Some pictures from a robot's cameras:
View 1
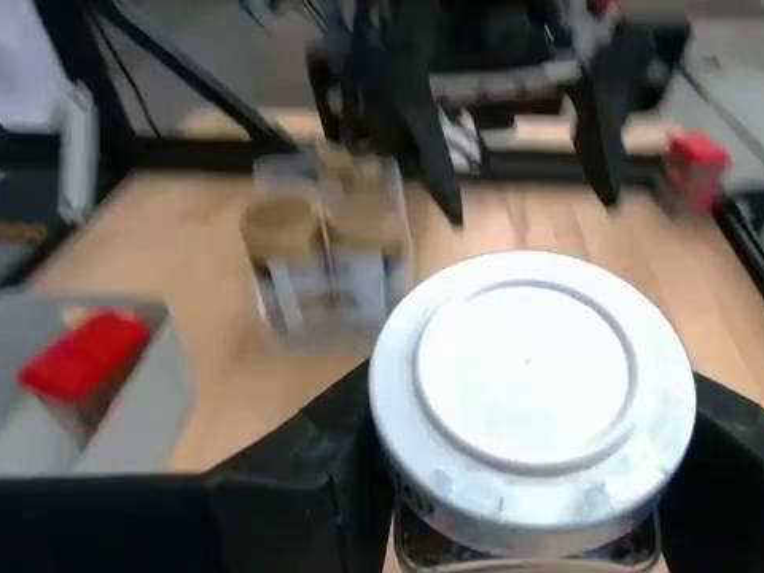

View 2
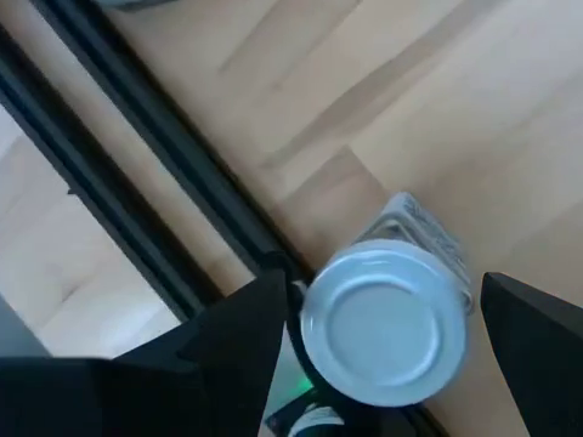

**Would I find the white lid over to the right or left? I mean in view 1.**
right

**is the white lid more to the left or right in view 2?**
right

